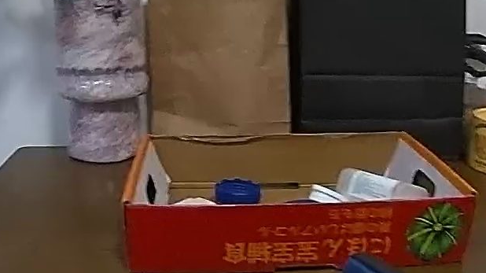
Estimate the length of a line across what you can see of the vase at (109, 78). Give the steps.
Real size ≈ 12.8 cm
Edges: (57, 81), (146, 76)
Apparent size = √((146 - 57)² + (81 - 76)²) = 89 px
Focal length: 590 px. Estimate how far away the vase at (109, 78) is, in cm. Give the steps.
Distance from the camera = focal length · real size / apparent size = 590 · 12.8 / 89 = 84.9 cm
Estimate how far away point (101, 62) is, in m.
0.810
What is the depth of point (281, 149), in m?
0.726
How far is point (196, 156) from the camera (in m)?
0.736
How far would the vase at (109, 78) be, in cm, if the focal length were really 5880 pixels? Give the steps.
Distance from the camera = focal length · real size / apparent size = 5880 · 12.8 / 89 = 845.7 cm
